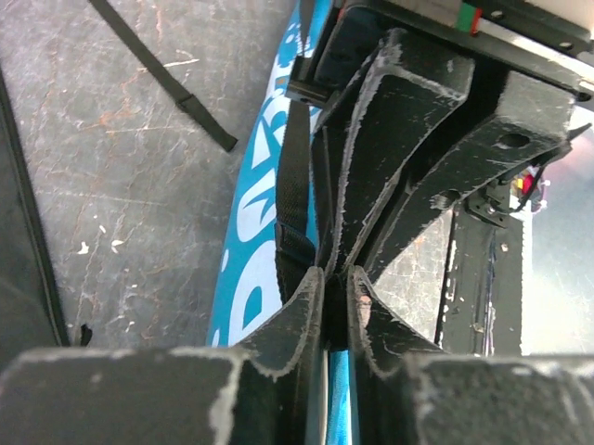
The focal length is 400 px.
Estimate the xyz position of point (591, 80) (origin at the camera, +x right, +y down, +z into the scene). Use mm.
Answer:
(76, -37, 95)

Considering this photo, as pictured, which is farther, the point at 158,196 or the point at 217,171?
the point at 217,171

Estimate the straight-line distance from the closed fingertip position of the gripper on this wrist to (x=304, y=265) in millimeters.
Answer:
43

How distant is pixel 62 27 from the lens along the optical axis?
1.458 ft

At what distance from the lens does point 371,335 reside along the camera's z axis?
0.269 feet

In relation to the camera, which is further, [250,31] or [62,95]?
[250,31]

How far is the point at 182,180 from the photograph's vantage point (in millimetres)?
413

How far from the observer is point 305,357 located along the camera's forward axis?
0.232ft

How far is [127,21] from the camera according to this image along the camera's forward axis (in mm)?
474

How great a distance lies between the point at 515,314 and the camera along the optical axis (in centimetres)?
47.3

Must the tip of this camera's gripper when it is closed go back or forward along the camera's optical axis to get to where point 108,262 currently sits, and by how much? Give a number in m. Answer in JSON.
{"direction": "forward", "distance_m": 0.211}

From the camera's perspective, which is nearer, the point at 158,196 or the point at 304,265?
the point at 304,265

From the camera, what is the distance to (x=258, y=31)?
53.7 cm

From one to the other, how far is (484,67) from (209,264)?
1.082ft

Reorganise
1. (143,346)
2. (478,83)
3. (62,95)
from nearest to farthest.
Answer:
(478,83) → (143,346) → (62,95)

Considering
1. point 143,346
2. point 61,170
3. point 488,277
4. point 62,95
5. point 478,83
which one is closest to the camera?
point 478,83

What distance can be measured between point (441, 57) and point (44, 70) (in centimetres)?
44.5

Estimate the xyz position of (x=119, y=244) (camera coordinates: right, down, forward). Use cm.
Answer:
(-15.4, 1.9, 36.8)

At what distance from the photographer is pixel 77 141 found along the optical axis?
39.6cm

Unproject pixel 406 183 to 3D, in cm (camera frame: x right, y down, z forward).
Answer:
(3.5, -1.3, 12.6)

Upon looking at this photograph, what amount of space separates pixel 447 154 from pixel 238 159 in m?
0.355

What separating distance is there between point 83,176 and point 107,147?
0.037 meters

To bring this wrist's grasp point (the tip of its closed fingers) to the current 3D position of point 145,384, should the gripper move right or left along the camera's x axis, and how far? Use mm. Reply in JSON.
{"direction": "left", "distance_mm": 27}

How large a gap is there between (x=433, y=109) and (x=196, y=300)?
31.6 cm

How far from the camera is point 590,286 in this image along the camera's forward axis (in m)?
0.538

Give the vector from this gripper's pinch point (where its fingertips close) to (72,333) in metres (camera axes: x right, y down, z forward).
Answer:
(-0.187, 0.067, 0.181)

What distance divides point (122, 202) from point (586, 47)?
1.224 feet
